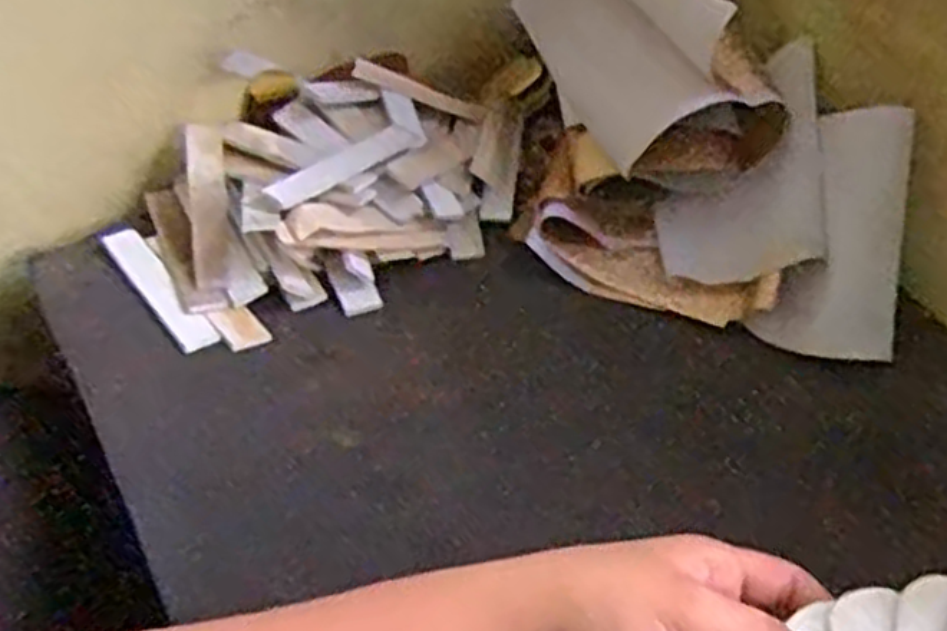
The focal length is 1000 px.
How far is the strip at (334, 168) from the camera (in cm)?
57.8
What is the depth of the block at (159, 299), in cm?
55.6
